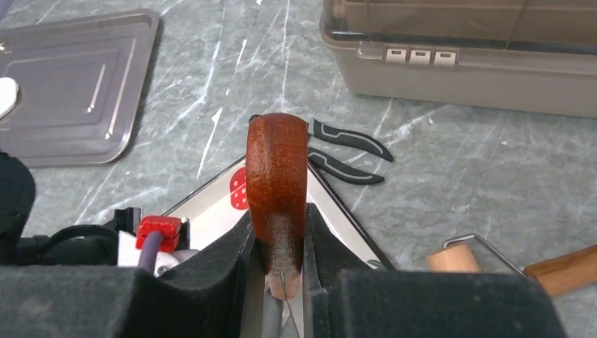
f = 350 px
**Okay, pixel (x=478, y=303) versus pixel (x=595, y=130): which one's closer to the camera? Reply in plain English.**
pixel (x=478, y=303)

**Okay, pixel (x=211, y=103) versus pixel (x=199, y=226): which one's closer to the camera? Reply in plain English.**
pixel (x=199, y=226)

**Okay, pixel (x=433, y=112) versus pixel (x=87, y=14): which one's closer to the camera? Reply in plain English.**
pixel (x=433, y=112)

**What's the distance to pixel (x=458, y=22) from the camera position? I need it in centimetres. Reply in plain English.**
About 27.3 centimeters.

**I'd like to know the distance between pixel (x=211, y=103) and pixel (x=478, y=303). I need it in centimetres. Reply in plain English.**
Close to 46.5 centimeters.

**If you stretched a string from pixel (x=199, y=226) straight to pixel (x=458, y=22), how long would it be? I need it in centimetres. Reply in plain English.**
Looks like 32.7 centimeters.

